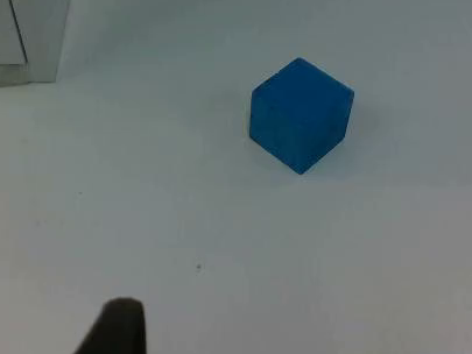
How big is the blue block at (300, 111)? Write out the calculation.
True size ≈ 6.5 cm
Endpoints: (270, 153), (327, 75)
Apparent size = √((327 - 270)² + (153 - 75)²) = 97 px
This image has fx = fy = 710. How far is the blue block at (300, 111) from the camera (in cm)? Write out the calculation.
Depth = focal length · true size / apparent size = 710 · 6.5 / 97 = 47.6 cm
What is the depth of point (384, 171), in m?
0.482
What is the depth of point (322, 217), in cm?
46.0
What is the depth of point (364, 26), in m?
0.578
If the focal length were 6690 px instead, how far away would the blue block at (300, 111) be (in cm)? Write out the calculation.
Depth = focal length · true size / apparent size = 6690 · 6.5 / 97 = 448.3 cm
